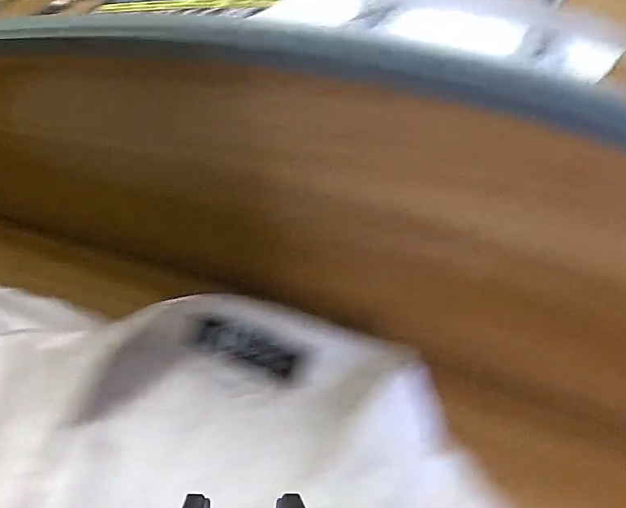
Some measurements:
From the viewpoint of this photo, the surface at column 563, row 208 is 17 cm away.
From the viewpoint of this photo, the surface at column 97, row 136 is 25 cm away.
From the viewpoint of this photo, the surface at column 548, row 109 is 16 cm away.
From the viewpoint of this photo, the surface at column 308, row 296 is 26 cm away.
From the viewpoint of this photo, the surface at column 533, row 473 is 21 cm away.
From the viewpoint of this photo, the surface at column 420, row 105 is 17 cm away.
